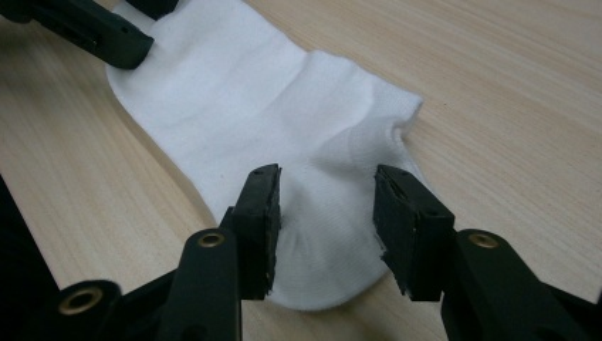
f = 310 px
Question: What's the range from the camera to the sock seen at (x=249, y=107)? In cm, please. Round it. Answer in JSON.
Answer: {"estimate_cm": 13}

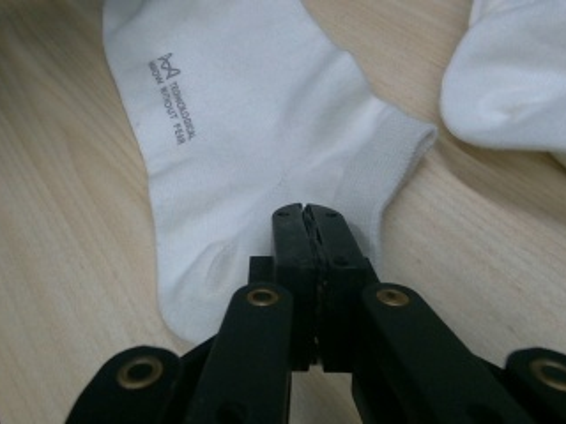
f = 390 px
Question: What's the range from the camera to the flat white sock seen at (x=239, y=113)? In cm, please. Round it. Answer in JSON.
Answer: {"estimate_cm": 13}

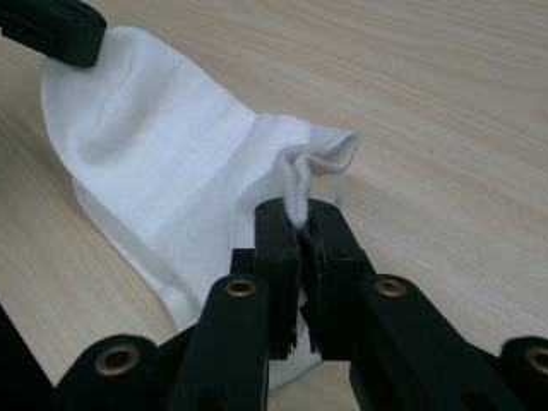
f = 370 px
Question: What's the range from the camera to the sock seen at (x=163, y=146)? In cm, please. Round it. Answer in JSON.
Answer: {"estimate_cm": 18}

